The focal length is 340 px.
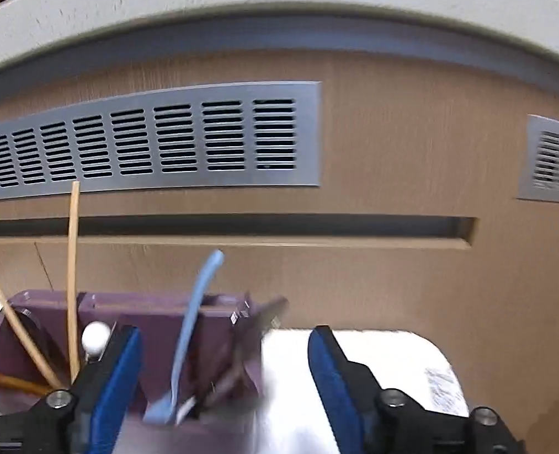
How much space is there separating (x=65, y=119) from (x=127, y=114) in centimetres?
6.0

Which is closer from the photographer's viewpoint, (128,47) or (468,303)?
(128,47)

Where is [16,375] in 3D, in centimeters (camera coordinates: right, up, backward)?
(-18.6, -10.8, -17.2)

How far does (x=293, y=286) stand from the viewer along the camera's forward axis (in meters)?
0.306

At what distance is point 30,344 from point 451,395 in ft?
1.328

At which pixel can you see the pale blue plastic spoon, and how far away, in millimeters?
(184, 335), 185 millimeters

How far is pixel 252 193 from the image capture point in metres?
0.266

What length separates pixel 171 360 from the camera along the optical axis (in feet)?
0.680

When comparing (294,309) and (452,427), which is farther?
(294,309)

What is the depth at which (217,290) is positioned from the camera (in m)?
0.311

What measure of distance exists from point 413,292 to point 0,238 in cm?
45.7

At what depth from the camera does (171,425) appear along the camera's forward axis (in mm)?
130

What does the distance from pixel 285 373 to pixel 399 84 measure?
0.250 metres

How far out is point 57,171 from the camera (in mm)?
254

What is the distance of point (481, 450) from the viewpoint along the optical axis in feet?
0.193

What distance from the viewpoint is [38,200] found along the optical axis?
267 millimetres

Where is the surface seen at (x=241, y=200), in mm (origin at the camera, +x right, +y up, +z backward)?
(-30, 21, -269)

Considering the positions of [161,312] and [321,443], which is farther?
[321,443]
